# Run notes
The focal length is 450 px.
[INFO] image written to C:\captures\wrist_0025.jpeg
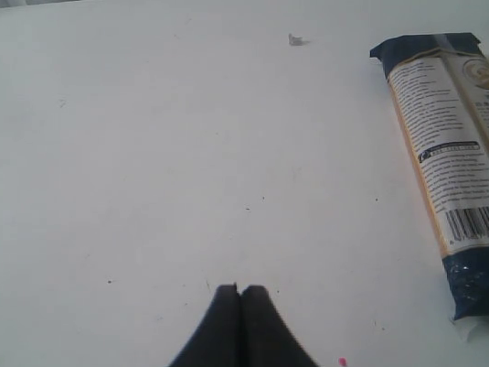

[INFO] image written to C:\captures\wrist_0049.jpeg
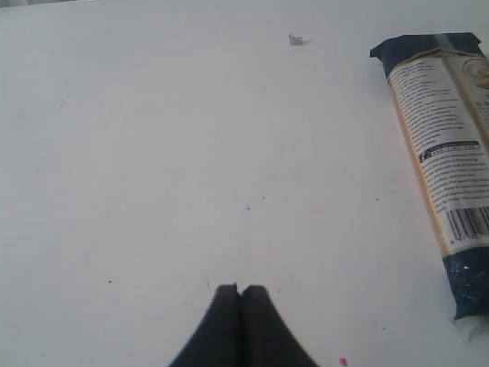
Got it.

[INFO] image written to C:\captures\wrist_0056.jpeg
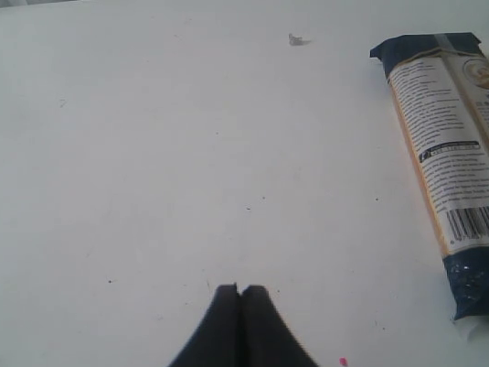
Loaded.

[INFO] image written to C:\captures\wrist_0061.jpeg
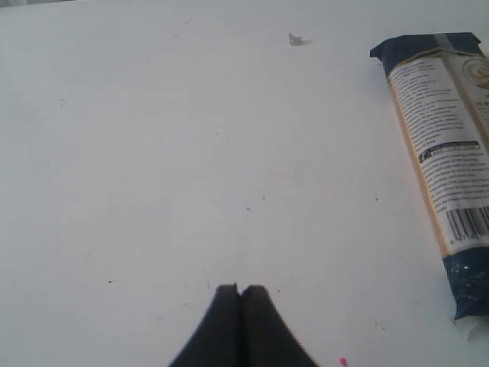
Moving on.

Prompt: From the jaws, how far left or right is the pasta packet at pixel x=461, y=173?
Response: For the pasta packet at pixel x=461, y=173: 15.2 cm right.

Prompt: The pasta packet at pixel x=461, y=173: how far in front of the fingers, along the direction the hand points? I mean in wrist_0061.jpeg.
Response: Approx. 19.3 cm.

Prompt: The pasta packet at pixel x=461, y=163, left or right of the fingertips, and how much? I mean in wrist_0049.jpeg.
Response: My estimate is 15.5 cm right.

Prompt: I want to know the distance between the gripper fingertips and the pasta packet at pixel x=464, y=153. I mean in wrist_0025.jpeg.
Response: I'd put it at 26.5 cm.

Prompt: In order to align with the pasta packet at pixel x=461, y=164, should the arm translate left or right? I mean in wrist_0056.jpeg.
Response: Right, as far as I can tell.

